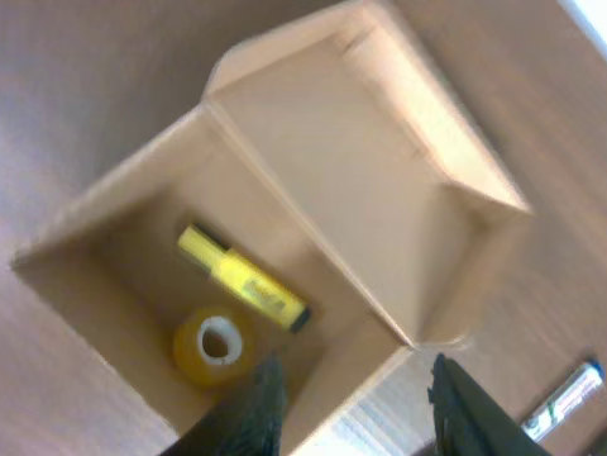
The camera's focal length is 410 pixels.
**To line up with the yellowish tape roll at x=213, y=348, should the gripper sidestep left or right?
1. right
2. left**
2

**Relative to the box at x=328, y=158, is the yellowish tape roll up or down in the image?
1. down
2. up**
1

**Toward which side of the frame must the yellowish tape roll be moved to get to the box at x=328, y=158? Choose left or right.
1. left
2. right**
2

